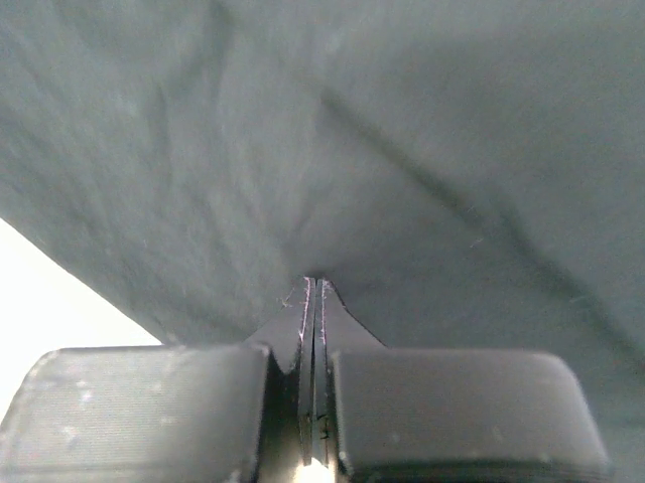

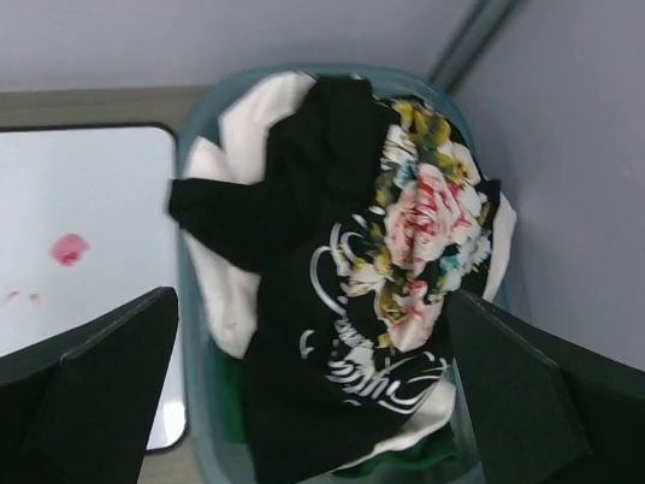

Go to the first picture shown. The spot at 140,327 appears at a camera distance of 159 mm.
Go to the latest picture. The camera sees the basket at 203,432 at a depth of 346 mm.
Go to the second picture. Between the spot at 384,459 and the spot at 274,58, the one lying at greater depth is the spot at 274,58.
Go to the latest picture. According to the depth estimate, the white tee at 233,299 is 383 mm from the camera.
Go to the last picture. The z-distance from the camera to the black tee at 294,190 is 349 mm.
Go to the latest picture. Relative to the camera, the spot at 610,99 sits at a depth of 322 mm.
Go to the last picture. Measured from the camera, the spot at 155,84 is 469 mm away.
